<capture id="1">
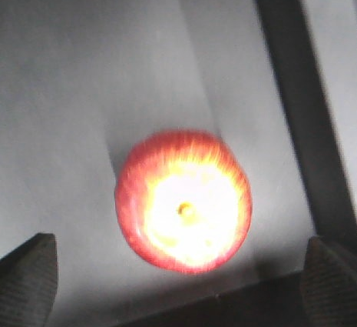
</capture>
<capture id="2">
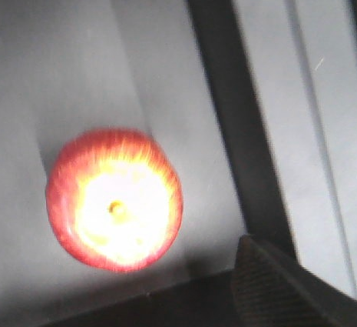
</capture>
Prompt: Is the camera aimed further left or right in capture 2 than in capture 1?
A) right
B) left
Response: A)

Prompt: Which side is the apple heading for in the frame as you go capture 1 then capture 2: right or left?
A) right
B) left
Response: B)

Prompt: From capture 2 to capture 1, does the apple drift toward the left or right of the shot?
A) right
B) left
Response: A)

